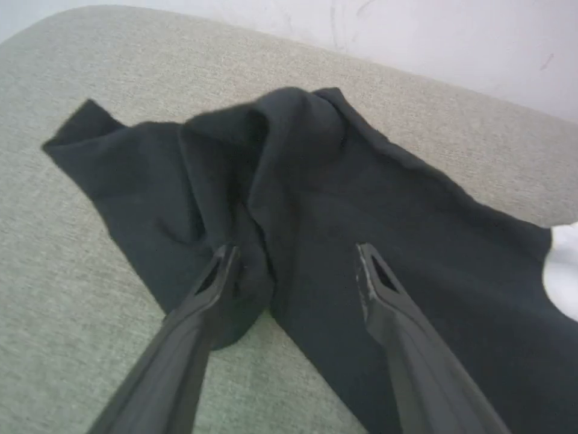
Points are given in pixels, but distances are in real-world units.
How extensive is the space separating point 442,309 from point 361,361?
0.153ft

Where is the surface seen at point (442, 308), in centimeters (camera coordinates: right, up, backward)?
(7.2, -4.3, -13.7)

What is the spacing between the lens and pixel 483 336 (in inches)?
5.10

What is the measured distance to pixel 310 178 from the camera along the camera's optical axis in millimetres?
167

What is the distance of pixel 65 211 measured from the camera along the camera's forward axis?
0.524 feet

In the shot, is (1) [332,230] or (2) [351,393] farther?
(1) [332,230]

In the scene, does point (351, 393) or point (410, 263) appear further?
point (410, 263)

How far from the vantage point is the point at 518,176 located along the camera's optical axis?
191 mm

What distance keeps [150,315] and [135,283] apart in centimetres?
1.8

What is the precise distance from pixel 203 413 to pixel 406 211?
0.135 m

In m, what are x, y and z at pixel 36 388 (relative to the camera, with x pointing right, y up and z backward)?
(-0.100, -0.068, -0.121)

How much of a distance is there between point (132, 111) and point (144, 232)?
0.336ft

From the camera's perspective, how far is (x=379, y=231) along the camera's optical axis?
0.519 ft

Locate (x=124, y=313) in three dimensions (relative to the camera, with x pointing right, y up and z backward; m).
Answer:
(-0.071, -0.042, -0.134)

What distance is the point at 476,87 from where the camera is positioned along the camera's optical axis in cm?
37.5

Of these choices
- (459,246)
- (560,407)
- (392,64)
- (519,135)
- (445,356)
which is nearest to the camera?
(445,356)

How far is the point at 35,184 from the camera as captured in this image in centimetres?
16.9

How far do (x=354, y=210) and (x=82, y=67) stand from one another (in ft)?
0.770

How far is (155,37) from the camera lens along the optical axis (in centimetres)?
26.4

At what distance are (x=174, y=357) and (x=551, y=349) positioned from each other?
0.510ft

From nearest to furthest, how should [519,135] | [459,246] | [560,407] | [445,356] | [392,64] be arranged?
[445,356], [560,407], [459,246], [519,135], [392,64]

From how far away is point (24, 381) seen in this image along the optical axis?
122 mm
